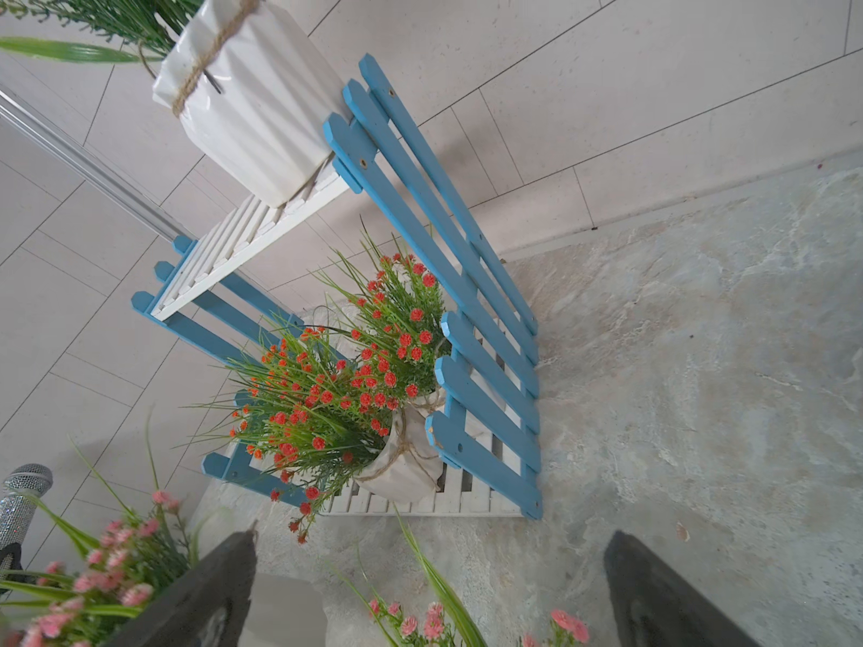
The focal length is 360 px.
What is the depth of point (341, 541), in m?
0.440
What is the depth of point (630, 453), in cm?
30.4
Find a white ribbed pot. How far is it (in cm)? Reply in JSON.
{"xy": [253, 122], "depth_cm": 20.3}
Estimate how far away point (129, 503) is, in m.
0.695
